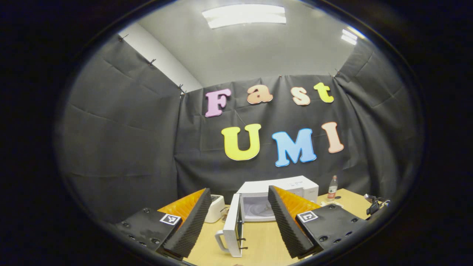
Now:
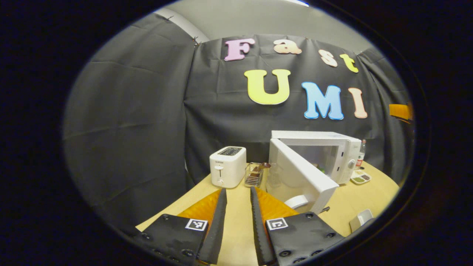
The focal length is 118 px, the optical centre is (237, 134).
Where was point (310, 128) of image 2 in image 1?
[281, 175]
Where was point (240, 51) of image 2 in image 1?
[218, 105]
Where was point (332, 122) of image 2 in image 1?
[305, 164]
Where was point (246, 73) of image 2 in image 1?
[222, 131]
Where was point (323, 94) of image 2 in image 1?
[294, 141]
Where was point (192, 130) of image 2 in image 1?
[182, 180]
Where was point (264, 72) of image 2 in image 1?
[238, 129]
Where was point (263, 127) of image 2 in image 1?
[239, 178]
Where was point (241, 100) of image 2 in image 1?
[220, 157]
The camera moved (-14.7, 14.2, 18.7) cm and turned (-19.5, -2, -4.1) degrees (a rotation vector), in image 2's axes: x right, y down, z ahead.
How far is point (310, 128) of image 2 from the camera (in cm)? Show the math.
Same point in image 1: (281, 175)
Lens distortion: too large to triangulate
Estimated depth ≈ 73.7 cm
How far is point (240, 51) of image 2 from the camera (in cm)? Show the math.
Same point in image 1: (218, 105)
Lens distortion: too large to triangulate
Estimated depth ≈ 82.6 cm
